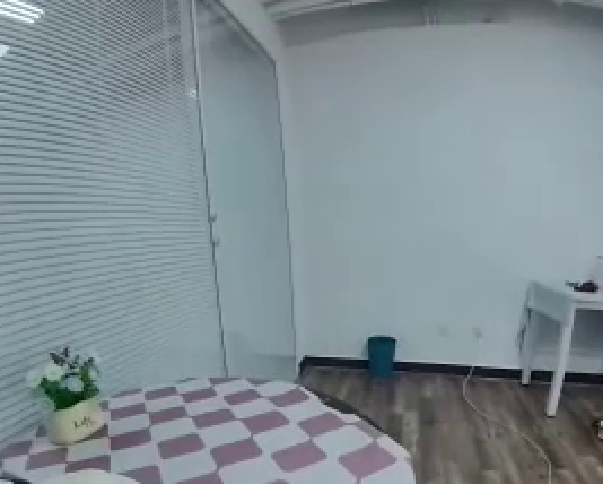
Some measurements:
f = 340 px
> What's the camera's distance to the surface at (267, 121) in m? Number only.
2.36
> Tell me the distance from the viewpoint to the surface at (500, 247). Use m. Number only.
2.48
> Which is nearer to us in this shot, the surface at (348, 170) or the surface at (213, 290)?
surface at (213, 290)
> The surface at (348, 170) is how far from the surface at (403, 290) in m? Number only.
0.99
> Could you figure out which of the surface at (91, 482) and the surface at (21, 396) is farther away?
surface at (21, 396)
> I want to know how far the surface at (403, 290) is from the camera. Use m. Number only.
2.64
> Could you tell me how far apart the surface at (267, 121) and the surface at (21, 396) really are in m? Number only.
2.16
